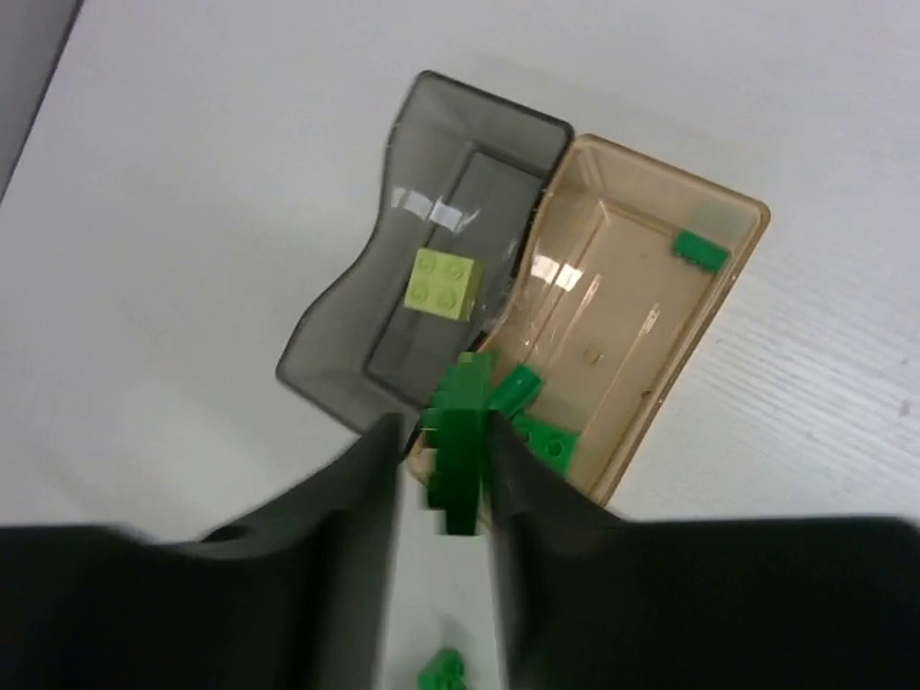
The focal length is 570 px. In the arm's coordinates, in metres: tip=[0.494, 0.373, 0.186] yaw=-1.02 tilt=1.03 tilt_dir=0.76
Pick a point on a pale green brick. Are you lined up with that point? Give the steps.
Pale green brick: at (442, 288)
Going straight down, the gripper lands at: (550, 420)
Gap right in the picture: about -0.049 m
Gap up in the picture: about 0.068 m
Picture right, in the arm's axes = (cos(yaw), sin(yaw)) = (cos(-1.02), sin(-1.02)) = (0.523, -0.852)
Picture up, in the arm's axes = (-sin(yaw), cos(yaw)) = (0.852, 0.523)
Move = gap right * picture right + gap up * picture up = -0.049 * (0.523, -0.852) + 0.068 * (0.852, 0.523) = (0.032, 0.077) m
New position = tip + move = (0.494, 0.373) + (0.032, 0.077) = (0.526, 0.450) m
Distance to move = sqrt(0.032^2 + 0.077^2) = 0.083 m
Lined up (within 0.02 m)? 0.083 >= 0.02, so no
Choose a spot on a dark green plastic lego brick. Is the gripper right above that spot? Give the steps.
Dark green plastic lego brick: at (697, 250)
Going straight down, the gripper lands at: (550, 420)
Gap right in the picture: about 0.073 m
Gap up in the picture: about 0.076 m
Picture right, in the arm's axes = (cos(yaw), sin(yaw)) = (cos(-1.02), sin(-1.02)) = (0.523, -0.852)
Picture up, in the arm's axes = (-sin(yaw), cos(yaw)) = (0.852, 0.523)
Move = gap right * picture right + gap up * picture up = 0.073 * (0.523, -0.852) + 0.076 * (0.852, 0.523) = (0.103, -0.022) m
New position = tip + move = (0.494, 0.373) + (0.103, -0.022) = (0.597, 0.351) m
Distance to move = sqrt(0.103^2 + (-0.022)^2) = 0.105 m
Lined up (within 0.02 m)? 0.105 >= 0.02, so no
